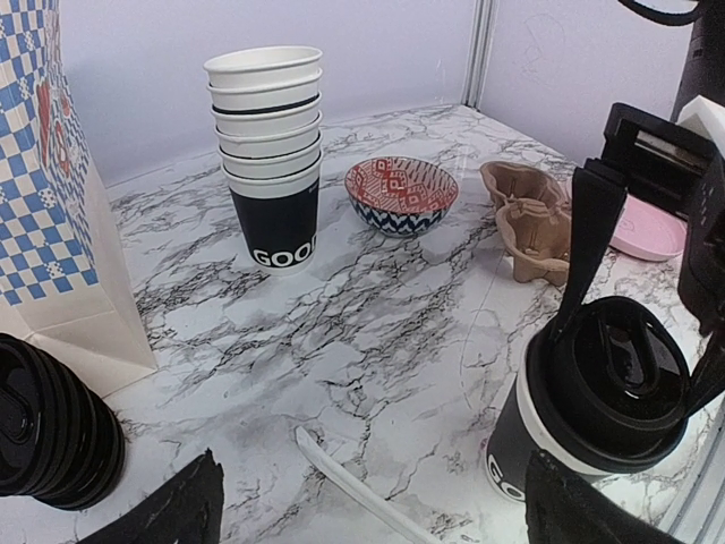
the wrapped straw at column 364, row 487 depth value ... 217 millimeters
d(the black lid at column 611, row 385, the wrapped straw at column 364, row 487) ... 160 millimeters
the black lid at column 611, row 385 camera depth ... 132 millimeters
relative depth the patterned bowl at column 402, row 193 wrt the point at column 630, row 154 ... 323 millimeters
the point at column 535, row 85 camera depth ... 685 millimeters
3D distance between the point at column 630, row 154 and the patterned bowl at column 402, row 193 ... 333 millimeters
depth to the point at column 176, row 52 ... 447 millimeters
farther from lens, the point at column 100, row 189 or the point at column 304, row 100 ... The point at column 100, row 189
